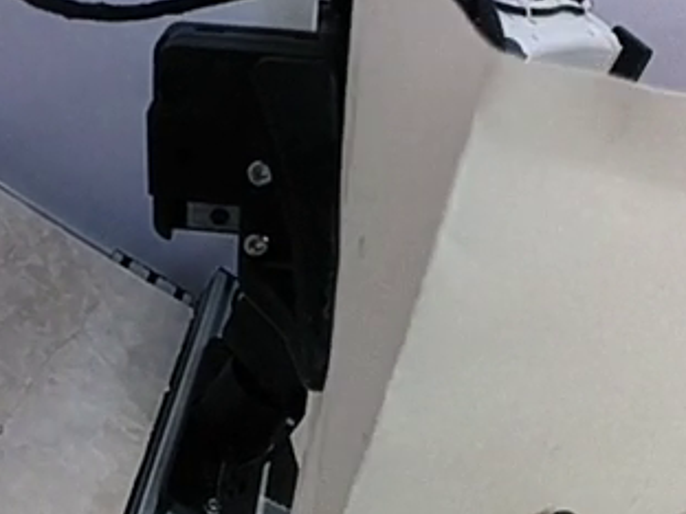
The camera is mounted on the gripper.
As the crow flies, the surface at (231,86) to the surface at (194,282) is 23.6 inches.
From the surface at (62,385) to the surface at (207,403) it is 4.2 inches.
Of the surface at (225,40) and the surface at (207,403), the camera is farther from the surface at (207,403).
